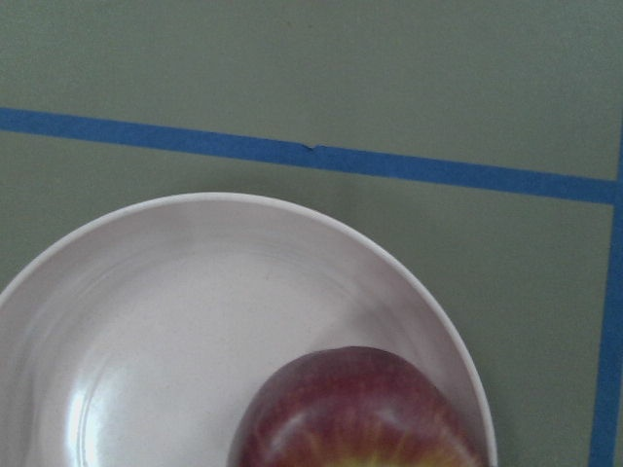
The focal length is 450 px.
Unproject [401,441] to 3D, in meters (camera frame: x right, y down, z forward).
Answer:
(0.025, 0.057, 0.124)

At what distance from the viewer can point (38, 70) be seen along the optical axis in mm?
194

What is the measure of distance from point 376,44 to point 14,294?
172mm

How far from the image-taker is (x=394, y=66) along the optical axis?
189mm

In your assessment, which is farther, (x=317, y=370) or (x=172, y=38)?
(x=172, y=38)

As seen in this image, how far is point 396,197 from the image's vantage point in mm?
187

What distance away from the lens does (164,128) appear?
0.628 feet

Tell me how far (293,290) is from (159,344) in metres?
0.058

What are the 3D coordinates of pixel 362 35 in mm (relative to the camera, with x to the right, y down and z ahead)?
(21, -84, 189)

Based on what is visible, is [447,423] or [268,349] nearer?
[447,423]

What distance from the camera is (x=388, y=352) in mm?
167

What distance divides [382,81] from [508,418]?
14.8cm

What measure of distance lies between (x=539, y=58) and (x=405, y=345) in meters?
0.130

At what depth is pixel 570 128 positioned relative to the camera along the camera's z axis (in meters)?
0.186

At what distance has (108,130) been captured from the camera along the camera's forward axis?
192 mm

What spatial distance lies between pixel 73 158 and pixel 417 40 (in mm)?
153

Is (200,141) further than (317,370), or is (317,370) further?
(200,141)

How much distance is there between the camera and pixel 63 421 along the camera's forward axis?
7.19 inches

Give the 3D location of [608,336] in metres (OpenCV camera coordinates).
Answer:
(0.121, 0.041, 0.183)

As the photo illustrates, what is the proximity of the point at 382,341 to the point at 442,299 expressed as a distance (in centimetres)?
3.1

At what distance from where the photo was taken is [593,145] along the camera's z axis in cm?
18.5
